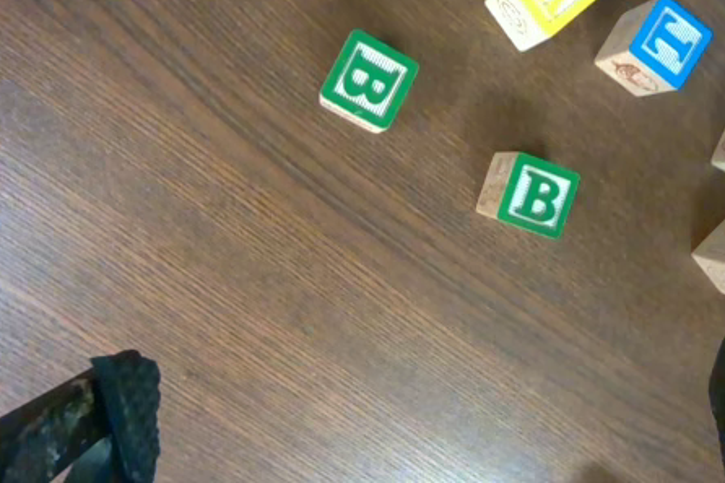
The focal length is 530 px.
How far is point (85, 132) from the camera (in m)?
0.216
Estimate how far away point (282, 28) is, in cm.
22.7
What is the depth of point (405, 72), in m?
0.209
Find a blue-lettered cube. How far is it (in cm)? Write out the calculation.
Location: (657, 43)
Edge pixels: (620, 21), (690, 76)
Size in pixels = √((690 - 620)² + (76 - 21)²) = 89 px
True size ≈ 4.0 cm
Depth = focal length · true size / size in pixels = 530 · 4.0 / 89 = 23.8 cm
